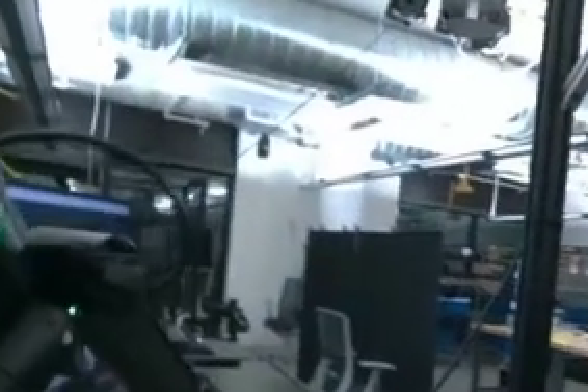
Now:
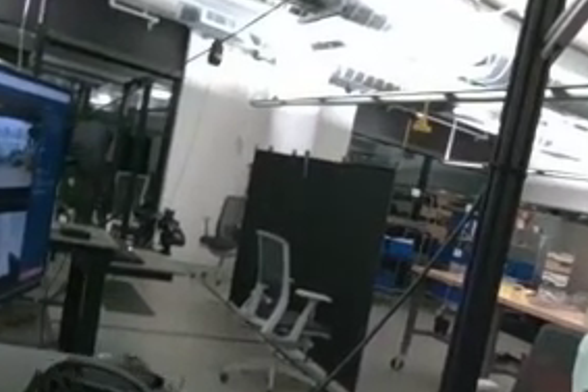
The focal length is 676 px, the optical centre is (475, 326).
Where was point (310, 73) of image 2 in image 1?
[352, 152]
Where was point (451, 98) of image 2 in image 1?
[489, 156]
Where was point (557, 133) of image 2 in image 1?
out of view
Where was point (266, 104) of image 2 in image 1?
[314, 187]
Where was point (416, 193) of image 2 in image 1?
[467, 252]
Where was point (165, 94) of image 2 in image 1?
[220, 190]
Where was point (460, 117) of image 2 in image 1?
[500, 173]
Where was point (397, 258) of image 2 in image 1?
[455, 317]
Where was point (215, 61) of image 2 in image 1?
[263, 153]
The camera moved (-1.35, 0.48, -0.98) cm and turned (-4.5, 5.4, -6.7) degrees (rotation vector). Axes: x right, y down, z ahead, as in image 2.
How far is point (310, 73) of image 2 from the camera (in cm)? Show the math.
In image 1: (352, 152)
Lens distortion: small
With the camera's turn undone = (352, 152) rotated by (4.5, -5.4, 6.7) degrees = (307, 72)
Disparity in x = 307 - 310 = -3 px, too small to triangulate
Depth ≈ 541.3 cm
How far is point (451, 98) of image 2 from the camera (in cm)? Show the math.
In image 1: (489, 156)
Lens distortion: small
With the camera's turn undone = (489, 156) rotated by (4.5, -5.4, 6.7) degrees = (448, 97)
Disparity in x = 448 - 451 = -3 px, too small to triangulate
Depth ≈ 525.7 cm
